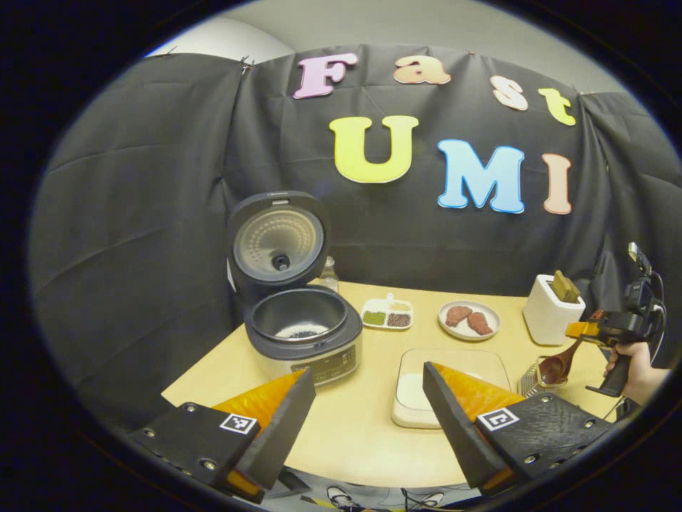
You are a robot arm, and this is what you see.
The camera sees pixel (x=398, y=316) at a depth of 650 mm.
As for pixel (x=377, y=370) and pixel (x=529, y=190), the farther away is pixel (x=529, y=190).
The real-world distance between pixel (x=398, y=316) and pixel (x=262, y=413) is approximately 622 mm.
From the camera's viewpoint, the closer of pixel (x=471, y=119) and pixel (x=262, y=413) is pixel (x=262, y=413).
